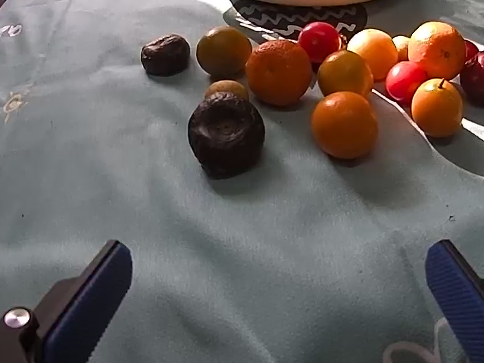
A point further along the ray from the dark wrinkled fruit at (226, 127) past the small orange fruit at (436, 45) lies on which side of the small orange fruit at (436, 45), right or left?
Right
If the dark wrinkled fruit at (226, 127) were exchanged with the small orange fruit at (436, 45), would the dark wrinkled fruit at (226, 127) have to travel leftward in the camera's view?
No
